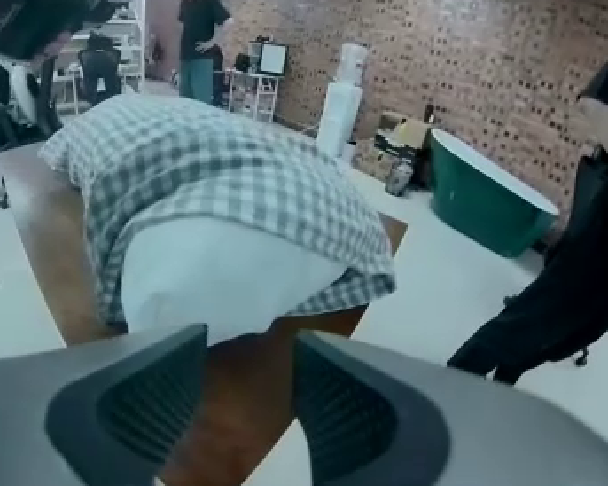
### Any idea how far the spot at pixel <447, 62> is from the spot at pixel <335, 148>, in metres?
It's about 1.662 metres.

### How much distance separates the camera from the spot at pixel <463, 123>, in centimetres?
Its depth is about 264.8 centimetres.

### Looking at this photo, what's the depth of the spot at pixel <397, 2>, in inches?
97.0 inches, roughly.

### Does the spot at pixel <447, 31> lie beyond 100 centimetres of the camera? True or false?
True

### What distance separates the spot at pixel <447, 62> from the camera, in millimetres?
I'd estimate 2480 millimetres.

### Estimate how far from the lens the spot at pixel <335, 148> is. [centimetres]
Roughly 329.5 centimetres from the viewpoint.

